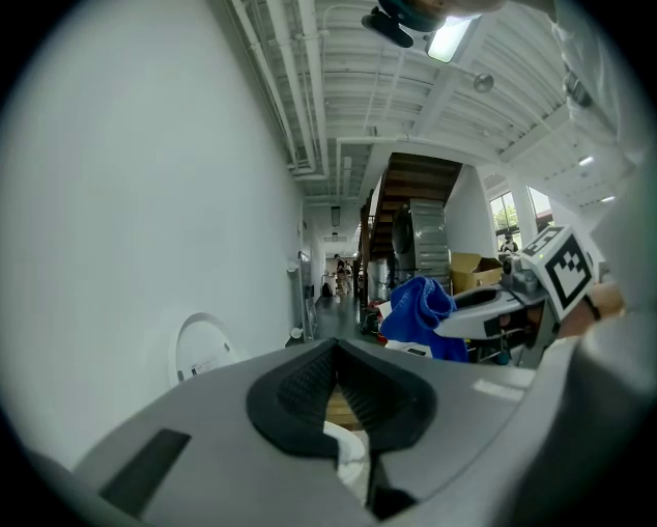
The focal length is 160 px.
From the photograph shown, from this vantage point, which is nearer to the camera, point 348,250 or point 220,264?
point 220,264

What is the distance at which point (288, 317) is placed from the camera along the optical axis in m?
1.776

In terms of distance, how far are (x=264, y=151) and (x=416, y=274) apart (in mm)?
1967

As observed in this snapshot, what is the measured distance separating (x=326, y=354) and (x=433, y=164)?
273.9cm

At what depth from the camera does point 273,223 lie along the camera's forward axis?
1426mm

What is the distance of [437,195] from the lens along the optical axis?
224.5cm

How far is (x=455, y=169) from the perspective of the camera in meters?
1.795

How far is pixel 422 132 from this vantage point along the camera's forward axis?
4.558ft

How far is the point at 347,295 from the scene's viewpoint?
378.3cm

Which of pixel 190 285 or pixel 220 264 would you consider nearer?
pixel 190 285

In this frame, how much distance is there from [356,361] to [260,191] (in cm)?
137.2

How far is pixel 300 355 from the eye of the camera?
0.083 meters

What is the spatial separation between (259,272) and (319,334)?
1.357m

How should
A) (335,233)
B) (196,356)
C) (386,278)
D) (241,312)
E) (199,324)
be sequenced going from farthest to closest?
(335,233), (386,278), (241,312), (199,324), (196,356)

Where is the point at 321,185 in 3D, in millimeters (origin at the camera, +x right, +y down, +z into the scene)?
(-124, -1436, 2685)

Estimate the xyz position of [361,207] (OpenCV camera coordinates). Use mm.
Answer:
(734, -1252, 3370)

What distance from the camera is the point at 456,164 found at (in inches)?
68.85

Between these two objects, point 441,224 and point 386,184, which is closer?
point 441,224

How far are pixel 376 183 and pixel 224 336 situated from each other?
2.855 metres

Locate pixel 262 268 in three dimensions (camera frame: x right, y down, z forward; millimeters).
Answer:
(-527, 38, 1199)

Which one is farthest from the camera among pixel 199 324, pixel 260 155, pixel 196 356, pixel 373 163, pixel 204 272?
pixel 373 163

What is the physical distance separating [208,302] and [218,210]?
458mm

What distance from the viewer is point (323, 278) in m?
3.809
